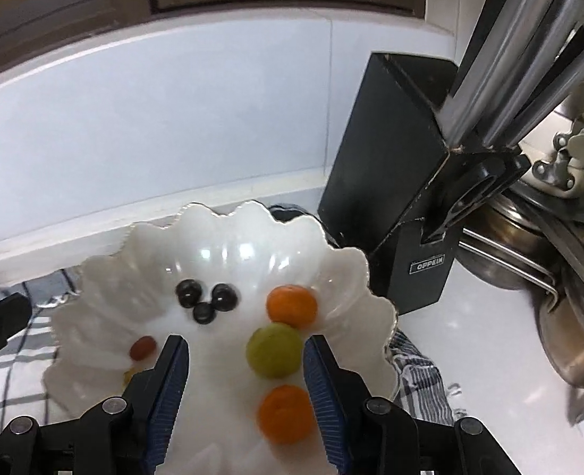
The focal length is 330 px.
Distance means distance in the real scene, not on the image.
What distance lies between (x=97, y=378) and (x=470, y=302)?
394mm

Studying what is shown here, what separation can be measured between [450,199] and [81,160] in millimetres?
343

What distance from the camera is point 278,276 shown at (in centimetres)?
32.4

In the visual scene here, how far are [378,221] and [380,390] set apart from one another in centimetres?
13.7

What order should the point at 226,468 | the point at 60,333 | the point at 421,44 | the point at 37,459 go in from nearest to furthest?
the point at 37,459, the point at 226,468, the point at 60,333, the point at 421,44

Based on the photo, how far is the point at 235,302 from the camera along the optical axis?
0.993ft

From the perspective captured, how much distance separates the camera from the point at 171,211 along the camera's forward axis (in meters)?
0.362

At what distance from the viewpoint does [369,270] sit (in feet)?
0.911

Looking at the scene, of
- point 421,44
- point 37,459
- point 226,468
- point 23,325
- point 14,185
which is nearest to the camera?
point 37,459

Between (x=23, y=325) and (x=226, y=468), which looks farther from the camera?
(x=226, y=468)

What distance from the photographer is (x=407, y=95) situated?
7.71 inches

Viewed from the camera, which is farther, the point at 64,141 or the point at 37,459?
the point at 64,141

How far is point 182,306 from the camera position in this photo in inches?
11.98

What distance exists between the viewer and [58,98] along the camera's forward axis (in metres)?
0.238

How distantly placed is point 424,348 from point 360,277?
0.105m

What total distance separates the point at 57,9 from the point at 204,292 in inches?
16.37

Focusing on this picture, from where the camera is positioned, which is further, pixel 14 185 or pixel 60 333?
pixel 14 185

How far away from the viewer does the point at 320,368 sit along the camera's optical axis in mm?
98

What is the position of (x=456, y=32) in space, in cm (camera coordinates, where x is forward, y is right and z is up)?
(33.3, 22.8, 27.1)

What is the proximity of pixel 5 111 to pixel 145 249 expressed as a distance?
8.50 inches

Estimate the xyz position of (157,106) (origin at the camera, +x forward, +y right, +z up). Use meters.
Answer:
(0.288, -0.129, 0.133)

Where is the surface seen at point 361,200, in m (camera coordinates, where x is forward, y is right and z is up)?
(0.294, 0.064, 0.034)

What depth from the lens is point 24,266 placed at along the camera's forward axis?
12.46 inches
